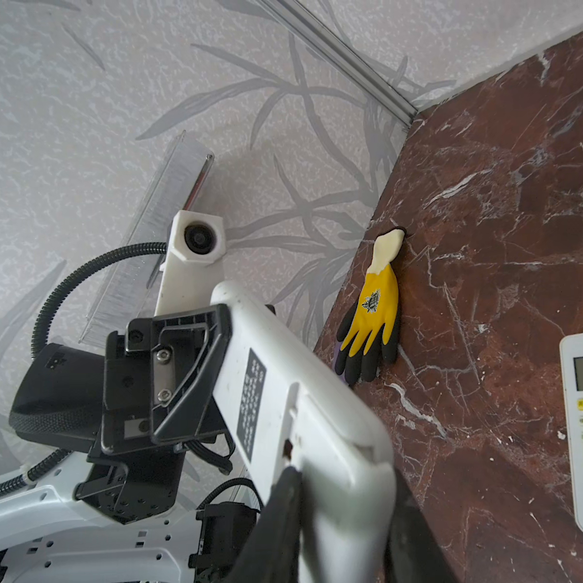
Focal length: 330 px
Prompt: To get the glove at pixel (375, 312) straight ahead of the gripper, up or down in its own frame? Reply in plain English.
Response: For pointing at the glove at pixel (375, 312), the required vertical shift in the gripper frame is down.

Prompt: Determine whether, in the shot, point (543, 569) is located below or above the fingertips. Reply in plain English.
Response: In the shot, point (543, 569) is below the fingertips.

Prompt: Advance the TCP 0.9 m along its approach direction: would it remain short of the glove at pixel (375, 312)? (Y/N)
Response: N

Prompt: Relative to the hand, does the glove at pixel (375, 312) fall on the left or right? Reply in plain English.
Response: The glove at pixel (375, 312) is positioned to the gripper's right.

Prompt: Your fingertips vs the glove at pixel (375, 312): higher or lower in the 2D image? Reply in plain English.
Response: The fingertips are lower in the 2D image.

